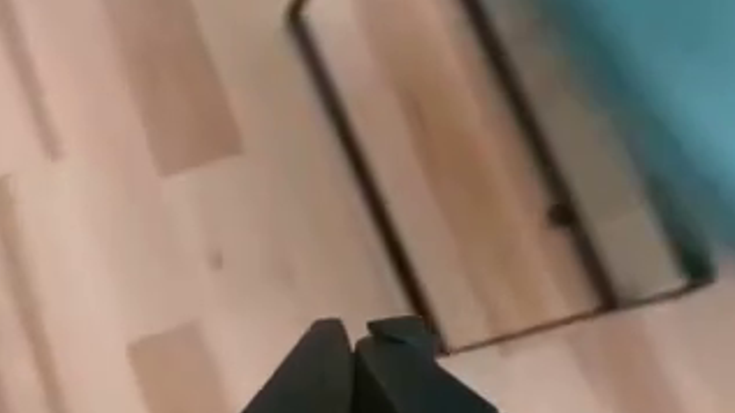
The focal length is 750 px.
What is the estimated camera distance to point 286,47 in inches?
16.43

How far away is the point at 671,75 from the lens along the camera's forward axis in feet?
0.71

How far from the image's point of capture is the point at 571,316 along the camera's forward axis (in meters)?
0.41

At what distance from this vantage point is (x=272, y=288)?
1.247ft

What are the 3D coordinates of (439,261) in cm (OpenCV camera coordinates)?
(3.6, 2.9, 40.5)

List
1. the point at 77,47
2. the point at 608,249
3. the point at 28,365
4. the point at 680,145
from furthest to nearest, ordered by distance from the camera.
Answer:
the point at 77,47 > the point at 28,365 > the point at 608,249 > the point at 680,145

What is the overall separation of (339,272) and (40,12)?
0.21m

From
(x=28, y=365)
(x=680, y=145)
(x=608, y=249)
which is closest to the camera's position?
(x=680, y=145)

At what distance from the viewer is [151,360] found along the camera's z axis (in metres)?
0.36

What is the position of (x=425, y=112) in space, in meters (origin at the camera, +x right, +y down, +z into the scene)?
(0.031, -0.052, 0.426)

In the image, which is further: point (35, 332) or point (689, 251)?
point (35, 332)

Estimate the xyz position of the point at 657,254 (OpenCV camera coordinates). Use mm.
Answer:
(87, 15, 240)

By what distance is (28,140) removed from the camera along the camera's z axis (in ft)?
1.21

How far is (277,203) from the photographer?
393mm

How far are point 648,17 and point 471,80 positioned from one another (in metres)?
0.22

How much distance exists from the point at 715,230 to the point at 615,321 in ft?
0.68

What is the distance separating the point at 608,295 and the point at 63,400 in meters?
0.24

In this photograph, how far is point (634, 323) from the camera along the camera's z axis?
0.42 metres

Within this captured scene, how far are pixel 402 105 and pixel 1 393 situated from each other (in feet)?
0.83

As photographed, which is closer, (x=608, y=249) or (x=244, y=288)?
(x=608, y=249)

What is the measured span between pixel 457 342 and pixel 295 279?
0.09 meters

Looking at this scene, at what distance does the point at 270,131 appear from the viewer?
402 millimetres
